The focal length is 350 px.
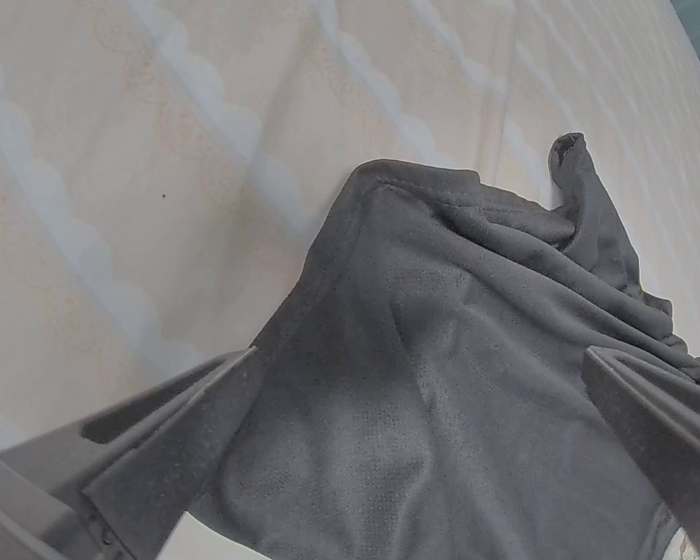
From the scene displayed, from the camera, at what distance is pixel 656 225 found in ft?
0.981

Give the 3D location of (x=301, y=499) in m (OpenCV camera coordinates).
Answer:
(-0.023, 0.096, 0.149)

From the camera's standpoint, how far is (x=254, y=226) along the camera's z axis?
143 millimetres

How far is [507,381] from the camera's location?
191mm

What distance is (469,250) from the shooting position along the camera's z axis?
16.8 centimetres

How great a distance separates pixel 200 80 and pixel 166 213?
0.058 meters

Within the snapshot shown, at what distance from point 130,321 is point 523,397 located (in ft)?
0.667

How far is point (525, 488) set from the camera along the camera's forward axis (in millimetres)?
199

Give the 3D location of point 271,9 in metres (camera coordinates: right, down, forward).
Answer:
(-0.045, -0.128, 0.138)

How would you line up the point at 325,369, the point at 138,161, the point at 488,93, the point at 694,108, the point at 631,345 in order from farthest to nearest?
1. the point at 694,108
2. the point at 631,345
3. the point at 488,93
4. the point at 325,369
5. the point at 138,161

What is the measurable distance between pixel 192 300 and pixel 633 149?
0.414 metres

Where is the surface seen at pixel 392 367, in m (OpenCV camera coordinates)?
(0.018, 0.040, 0.161)

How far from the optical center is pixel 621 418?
0.071 m

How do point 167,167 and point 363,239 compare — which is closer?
point 167,167

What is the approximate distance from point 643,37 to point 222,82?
25.19 inches

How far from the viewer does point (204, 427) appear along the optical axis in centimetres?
8.0

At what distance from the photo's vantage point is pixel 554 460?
8.22 inches

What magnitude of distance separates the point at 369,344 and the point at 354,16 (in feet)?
0.558

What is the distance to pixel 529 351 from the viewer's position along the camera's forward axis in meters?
0.197

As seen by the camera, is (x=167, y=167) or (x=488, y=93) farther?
(x=488, y=93)

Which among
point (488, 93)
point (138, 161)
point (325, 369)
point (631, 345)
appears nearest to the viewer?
point (138, 161)

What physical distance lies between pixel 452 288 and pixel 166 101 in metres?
0.153

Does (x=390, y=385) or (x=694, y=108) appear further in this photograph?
(x=694, y=108)
